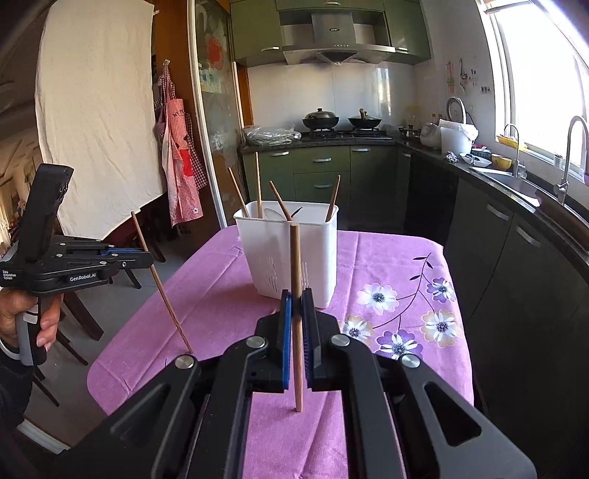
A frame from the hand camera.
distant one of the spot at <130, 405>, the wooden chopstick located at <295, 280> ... The wooden chopstick located at <295, 280>.
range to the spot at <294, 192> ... 190 centimeters.
